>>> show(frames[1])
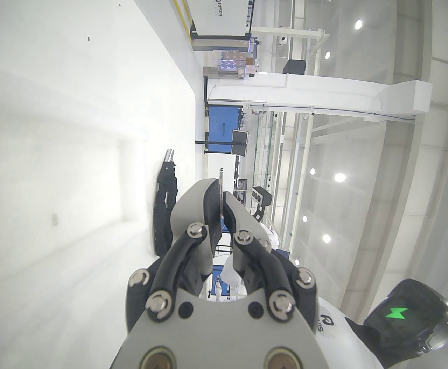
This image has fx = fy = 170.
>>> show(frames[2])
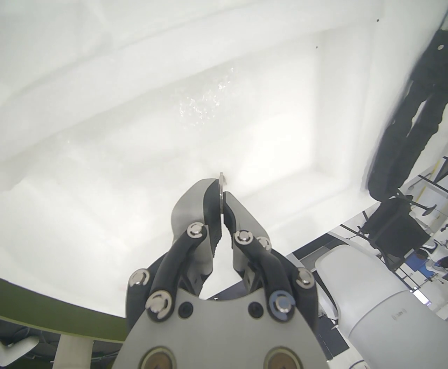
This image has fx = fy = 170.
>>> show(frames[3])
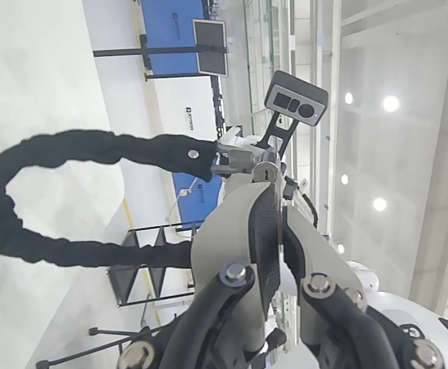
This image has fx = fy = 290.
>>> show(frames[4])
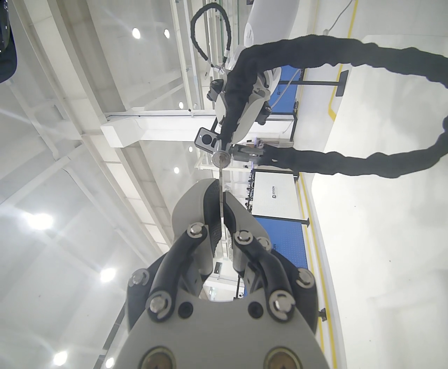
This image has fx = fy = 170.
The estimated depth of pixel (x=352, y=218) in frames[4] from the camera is 1.4 feet.
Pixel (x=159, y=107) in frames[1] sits 1.3 feet from the camera.
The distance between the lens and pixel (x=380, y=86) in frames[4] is 1.2 feet.
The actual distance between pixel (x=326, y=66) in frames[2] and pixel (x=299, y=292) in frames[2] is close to 0.5 feet.
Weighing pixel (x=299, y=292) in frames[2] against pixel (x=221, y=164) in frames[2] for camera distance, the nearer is pixel (x=299, y=292) in frames[2].
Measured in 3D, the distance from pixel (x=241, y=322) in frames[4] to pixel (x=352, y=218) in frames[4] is 1.7 feet.
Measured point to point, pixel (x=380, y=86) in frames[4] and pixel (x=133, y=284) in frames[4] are 1.9 feet apart.
